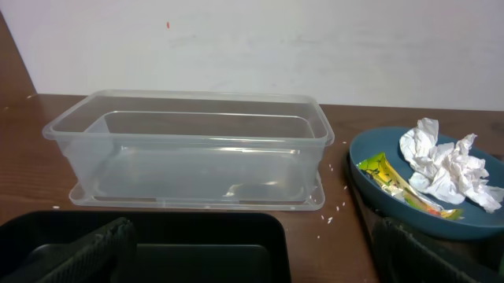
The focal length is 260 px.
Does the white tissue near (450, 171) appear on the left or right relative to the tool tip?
right

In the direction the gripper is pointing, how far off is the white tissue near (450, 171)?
0.221 m

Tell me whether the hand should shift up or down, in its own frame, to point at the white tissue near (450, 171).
down

